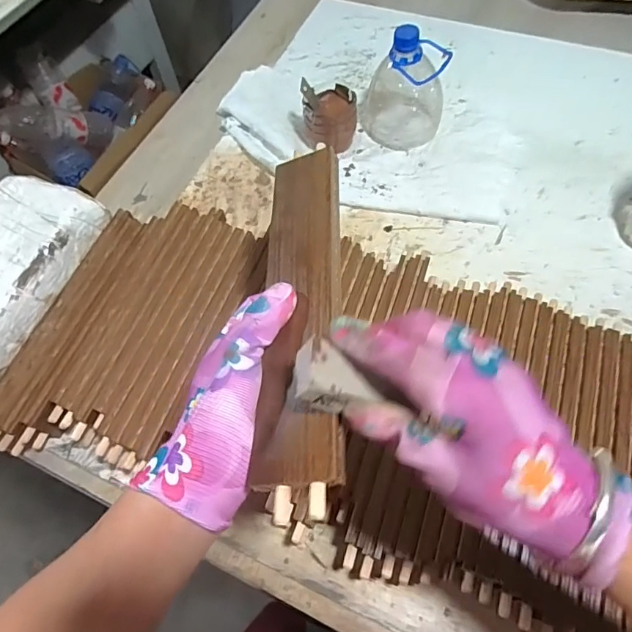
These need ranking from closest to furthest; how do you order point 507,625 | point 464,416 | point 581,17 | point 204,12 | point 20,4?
point 464,416, point 507,625, point 581,17, point 20,4, point 204,12

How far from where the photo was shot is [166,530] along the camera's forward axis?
0.853ft

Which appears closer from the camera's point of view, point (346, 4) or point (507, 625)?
point (507, 625)

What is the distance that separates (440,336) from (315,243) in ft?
0.422

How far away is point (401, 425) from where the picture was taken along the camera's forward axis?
0.231 meters

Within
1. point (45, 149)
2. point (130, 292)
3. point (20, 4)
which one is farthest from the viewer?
point (45, 149)

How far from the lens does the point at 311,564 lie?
41.5cm

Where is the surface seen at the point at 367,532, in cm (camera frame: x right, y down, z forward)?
(4.2, 17.6, 38.3)

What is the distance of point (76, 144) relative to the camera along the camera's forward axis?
4.185 ft

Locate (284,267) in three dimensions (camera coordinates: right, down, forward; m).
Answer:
(-0.021, -0.033, 0.325)

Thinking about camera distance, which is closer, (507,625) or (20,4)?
(507,625)

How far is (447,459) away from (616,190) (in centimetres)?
53.2

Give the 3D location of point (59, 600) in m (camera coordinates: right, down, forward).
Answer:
(-0.132, 0.146, 0.241)

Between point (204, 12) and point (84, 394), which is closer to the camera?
point (84, 394)

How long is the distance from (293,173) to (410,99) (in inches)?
12.36

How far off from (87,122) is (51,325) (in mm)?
1027

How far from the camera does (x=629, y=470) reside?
1.287 ft

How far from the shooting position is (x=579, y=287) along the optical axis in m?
0.527

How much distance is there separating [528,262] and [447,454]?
39.8 centimetres

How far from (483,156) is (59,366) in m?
0.565

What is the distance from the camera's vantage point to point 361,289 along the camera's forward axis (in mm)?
491

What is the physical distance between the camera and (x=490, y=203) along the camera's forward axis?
0.585 meters

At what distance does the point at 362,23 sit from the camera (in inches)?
30.40
